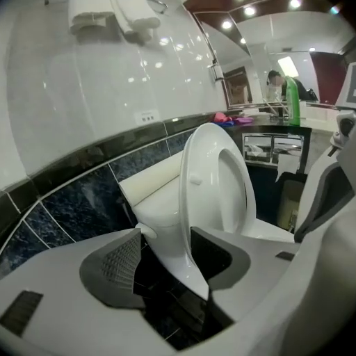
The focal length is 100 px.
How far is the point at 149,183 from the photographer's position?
0.29m

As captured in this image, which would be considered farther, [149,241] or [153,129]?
[153,129]

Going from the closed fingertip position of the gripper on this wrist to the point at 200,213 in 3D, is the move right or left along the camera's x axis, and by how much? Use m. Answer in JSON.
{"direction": "right", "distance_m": 0.045}

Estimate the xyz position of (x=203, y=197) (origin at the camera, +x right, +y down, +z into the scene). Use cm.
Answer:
(4.4, 3.3, 18.0)

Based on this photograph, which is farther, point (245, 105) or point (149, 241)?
point (245, 105)

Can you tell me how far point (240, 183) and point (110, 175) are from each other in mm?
392

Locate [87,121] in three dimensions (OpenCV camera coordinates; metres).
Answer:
(-0.234, -0.152, 0.195)

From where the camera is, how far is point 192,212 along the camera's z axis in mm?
168

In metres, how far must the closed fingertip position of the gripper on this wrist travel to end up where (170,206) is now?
0.15

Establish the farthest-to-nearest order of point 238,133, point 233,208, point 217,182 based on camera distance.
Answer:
point 238,133 > point 233,208 > point 217,182

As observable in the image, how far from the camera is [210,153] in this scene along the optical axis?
0.20 meters

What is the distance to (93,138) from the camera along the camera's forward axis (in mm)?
218

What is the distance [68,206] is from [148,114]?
0.38 meters

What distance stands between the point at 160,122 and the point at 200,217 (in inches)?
13.66

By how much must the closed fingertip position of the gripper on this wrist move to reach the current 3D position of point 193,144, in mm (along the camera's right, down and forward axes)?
(35, -114, 76)

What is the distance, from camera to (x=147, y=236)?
0.25 meters

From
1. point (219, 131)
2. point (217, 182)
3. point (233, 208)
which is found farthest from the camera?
point (233, 208)

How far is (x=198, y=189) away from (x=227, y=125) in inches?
20.70

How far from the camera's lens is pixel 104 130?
233 mm

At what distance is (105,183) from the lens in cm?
26.4

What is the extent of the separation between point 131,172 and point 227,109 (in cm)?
89.9

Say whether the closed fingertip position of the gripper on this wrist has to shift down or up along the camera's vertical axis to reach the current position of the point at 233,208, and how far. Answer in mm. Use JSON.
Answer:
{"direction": "down", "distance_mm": 45}

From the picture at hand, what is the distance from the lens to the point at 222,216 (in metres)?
0.19

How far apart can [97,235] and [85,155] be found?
258mm

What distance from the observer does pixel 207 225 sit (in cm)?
17.4

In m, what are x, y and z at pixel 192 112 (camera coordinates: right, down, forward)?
(0.076, -0.320, 0.466)
